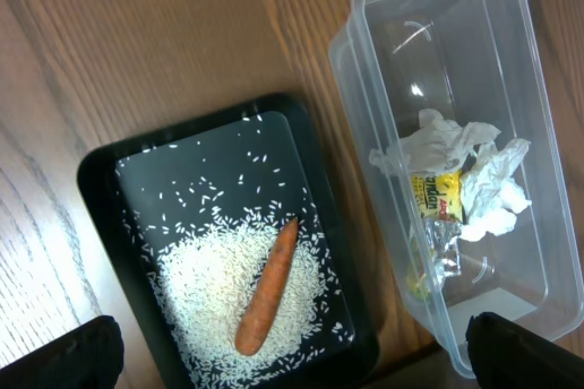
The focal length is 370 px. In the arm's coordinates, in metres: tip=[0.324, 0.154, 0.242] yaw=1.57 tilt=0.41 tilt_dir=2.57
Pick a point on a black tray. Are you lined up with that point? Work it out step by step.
Black tray: at (149, 164)
Spot straight below the gripper: (228, 210)
Error right in the picture ~ -0.068 m
Error up in the picture ~ 0.042 m
Picture right, in the arm's axes = (cos(yaw), sin(yaw)) = (cos(1.57), sin(1.57)) = (0.001, 1.000)
Picture up, in the arm's axes = (-sin(yaw), cos(yaw)) = (-1.000, 0.001)
Move = error right * picture right + error up * picture up = -0.068 * (0.001, 1.000) + 0.042 * (-1.000, 0.001) = (-0.042, -0.068) m
Target = tip + move = (0.324, 0.154) + (-0.042, -0.068) = (0.282, 0.086) m
Length of the move = sqrt((-0.042)**2 + (-0.068)**2) = 0.080 m
Lined up (within 0.02 m)? 0.080 >= 0.02, so no
